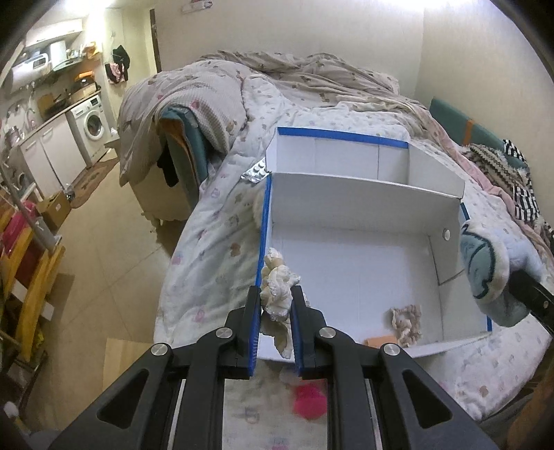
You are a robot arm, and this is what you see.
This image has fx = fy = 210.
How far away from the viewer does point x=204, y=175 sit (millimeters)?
Roughly 560 mm.
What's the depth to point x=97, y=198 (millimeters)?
Roughly 1347 mm.
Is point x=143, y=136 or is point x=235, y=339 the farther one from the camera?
Point x=143, y=136.
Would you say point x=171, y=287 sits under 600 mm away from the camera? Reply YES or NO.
YES.
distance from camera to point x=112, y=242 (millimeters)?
Roughly 1036 mm.
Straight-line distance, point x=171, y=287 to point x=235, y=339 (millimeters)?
Roughly 312 mm.
